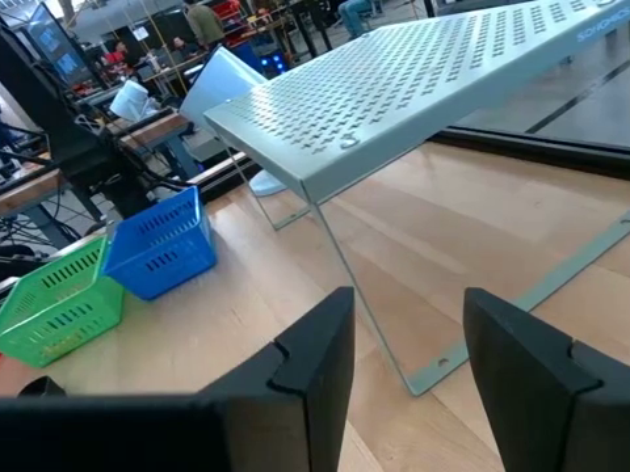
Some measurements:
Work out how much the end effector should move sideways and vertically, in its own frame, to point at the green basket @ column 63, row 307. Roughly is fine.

The gripper should go 32 cm to the left and 16 cm down.

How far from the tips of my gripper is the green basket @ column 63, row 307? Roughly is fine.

About 45 cm straight-line.

